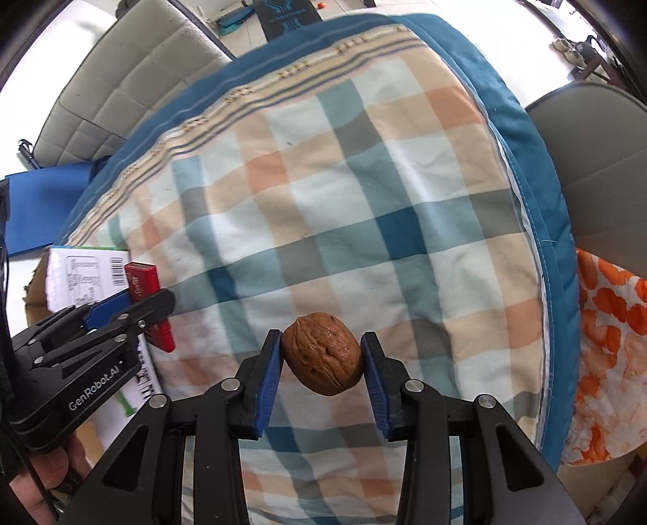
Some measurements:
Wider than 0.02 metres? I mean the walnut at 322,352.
Yes.
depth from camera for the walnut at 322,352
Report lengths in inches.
3.9
